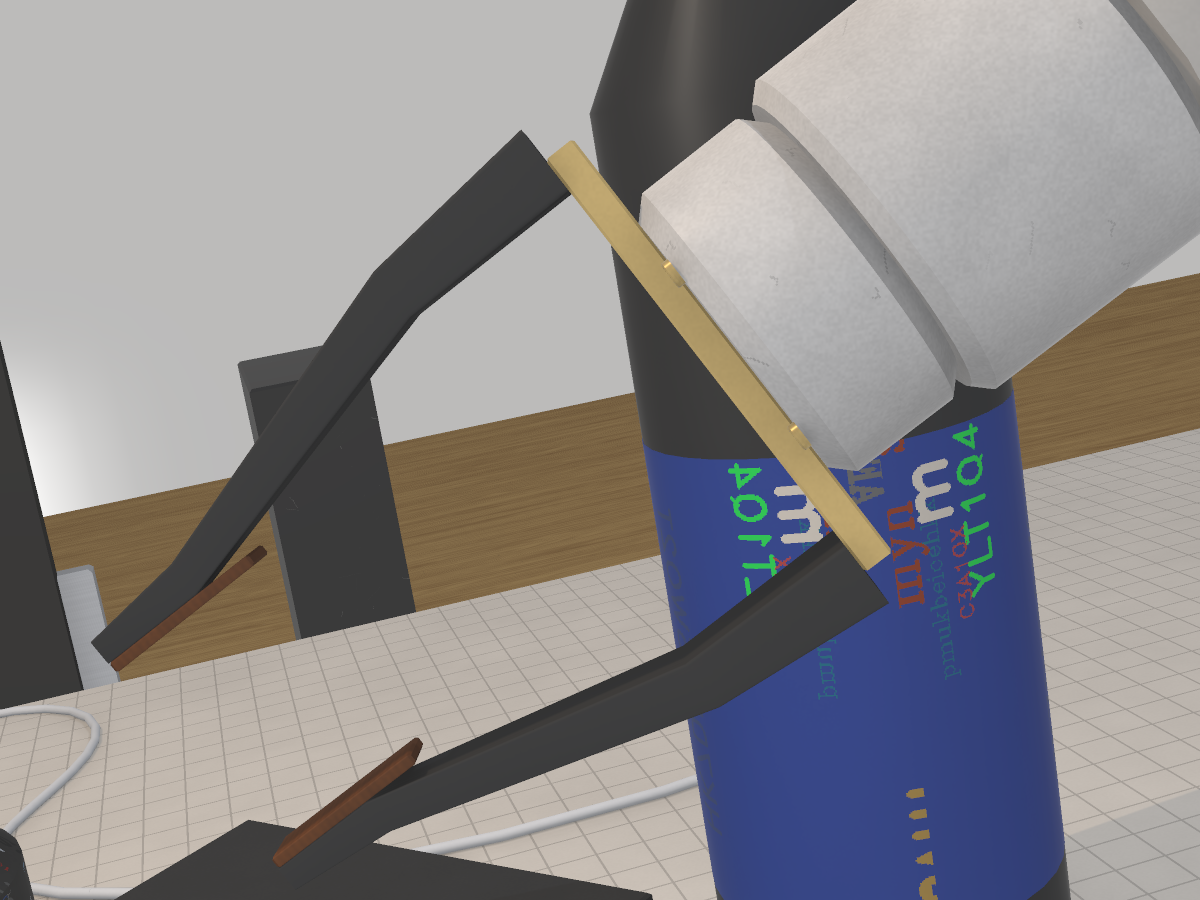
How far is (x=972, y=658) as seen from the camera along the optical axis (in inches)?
14.44

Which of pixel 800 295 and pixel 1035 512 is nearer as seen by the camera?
pixel 800 295

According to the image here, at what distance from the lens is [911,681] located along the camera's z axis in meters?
0.363

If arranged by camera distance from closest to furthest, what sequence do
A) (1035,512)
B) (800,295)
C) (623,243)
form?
(800,295) < (623,243) < (1035,512)

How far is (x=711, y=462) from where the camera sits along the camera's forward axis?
36.4cm

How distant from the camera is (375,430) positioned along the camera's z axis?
2.059 m

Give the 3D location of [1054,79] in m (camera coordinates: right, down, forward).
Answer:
(0.070, -0.057, 0.253)

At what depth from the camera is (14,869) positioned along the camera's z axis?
0.898ft

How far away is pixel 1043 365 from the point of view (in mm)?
4367

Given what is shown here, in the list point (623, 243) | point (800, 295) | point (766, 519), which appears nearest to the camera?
point (800, 295)

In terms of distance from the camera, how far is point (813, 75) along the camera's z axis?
26.8 centimetres

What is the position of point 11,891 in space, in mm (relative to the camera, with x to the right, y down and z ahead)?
(-96, 72, 269)

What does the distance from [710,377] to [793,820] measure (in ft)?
0.341

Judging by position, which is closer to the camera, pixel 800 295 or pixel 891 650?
pixel 800 295

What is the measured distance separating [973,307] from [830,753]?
0.460 ft

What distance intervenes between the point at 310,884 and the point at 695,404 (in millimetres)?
211

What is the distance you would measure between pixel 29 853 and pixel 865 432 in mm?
449

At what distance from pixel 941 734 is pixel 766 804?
0.044 meters

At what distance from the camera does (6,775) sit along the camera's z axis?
0.697 meters

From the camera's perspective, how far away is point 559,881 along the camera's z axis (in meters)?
0.460

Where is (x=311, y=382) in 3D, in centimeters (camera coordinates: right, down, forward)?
(-5.0, -1.2, 28.8)

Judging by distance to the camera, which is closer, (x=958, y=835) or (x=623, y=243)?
(x=623, y=243)

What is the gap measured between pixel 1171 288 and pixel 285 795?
16.414ft
